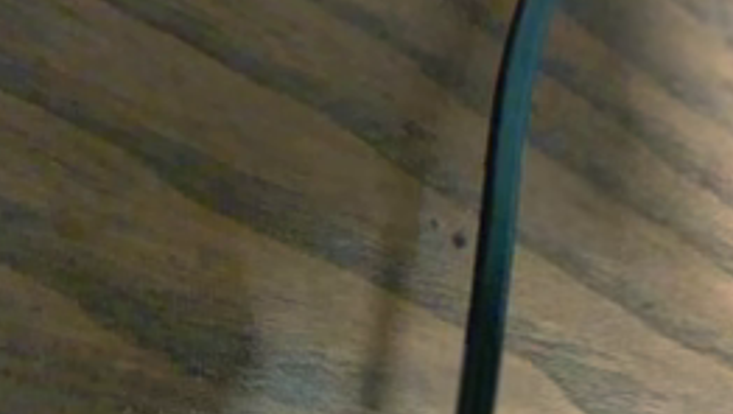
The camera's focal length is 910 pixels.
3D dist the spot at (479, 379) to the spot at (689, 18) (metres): 0.066
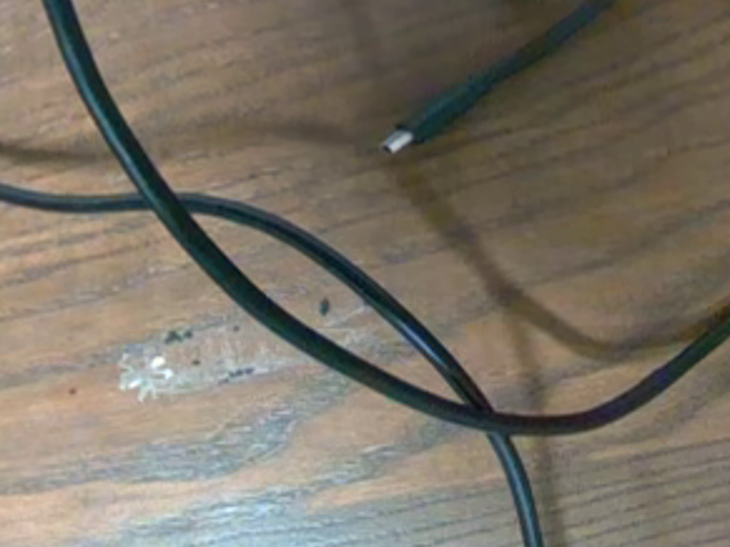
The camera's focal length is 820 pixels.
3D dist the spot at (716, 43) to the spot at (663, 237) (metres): 0.056
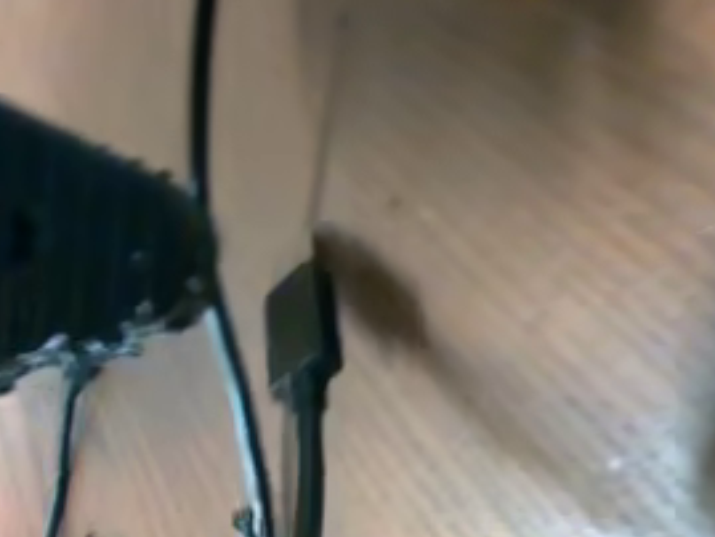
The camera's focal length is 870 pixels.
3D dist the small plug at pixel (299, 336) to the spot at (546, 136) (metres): 0.071
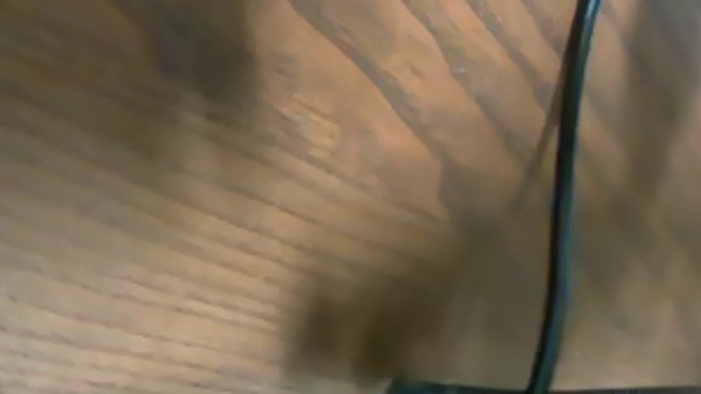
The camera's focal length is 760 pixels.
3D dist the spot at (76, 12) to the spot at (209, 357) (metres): 0.071
